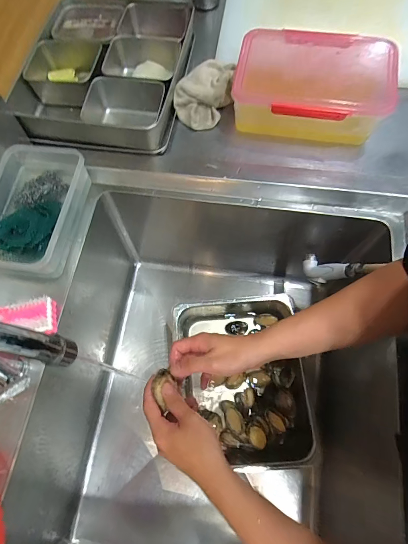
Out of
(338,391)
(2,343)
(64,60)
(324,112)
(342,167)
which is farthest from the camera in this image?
(338,391)

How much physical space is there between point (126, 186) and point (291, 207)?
29.5 cm

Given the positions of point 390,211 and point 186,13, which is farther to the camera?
point 186,13

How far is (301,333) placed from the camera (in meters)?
0.390

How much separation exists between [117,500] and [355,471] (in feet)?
1.825

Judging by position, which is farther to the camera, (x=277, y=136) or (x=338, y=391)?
(x=338, y=391)

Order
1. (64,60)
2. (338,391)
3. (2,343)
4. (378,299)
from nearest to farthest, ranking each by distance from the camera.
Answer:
(2,343) → (378,299) → (64,60) → (338,391)

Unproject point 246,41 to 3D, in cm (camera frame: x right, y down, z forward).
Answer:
(7.4, -41.1, 59.5)

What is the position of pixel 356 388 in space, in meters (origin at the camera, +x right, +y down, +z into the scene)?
(0.383, 0.295, 0.794)

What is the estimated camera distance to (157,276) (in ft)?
2.728

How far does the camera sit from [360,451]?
0.756 meters

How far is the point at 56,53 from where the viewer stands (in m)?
0.650

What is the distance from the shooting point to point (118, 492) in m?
0.634

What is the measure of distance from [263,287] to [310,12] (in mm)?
804

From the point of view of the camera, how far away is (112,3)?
27.21 inches

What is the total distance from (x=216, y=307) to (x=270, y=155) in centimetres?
33.6

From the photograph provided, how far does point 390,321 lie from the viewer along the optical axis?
14.47 inches

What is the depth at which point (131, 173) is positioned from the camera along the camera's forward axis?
580 mm

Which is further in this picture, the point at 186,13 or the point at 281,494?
the point at 281,494

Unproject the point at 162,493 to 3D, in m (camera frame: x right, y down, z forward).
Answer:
(-0.088, 0.474, 0.634)

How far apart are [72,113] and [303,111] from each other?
0.442 metres

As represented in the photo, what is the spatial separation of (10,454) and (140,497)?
34.4 cm

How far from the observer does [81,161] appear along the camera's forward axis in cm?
53.4
